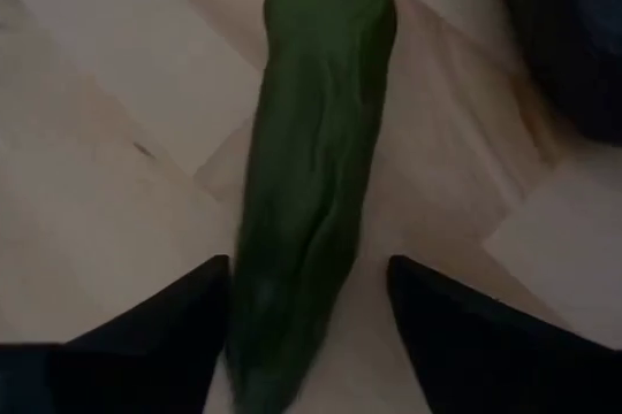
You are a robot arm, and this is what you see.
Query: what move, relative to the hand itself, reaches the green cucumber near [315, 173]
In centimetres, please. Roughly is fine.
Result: 0 to the left, then 3 up, then 1 back
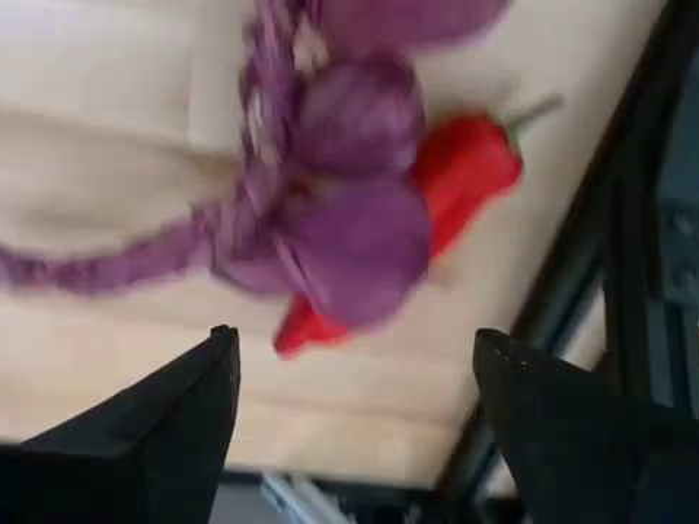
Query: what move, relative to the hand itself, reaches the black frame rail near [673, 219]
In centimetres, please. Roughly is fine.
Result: 11 to the right, then 2 up, then 5 forward
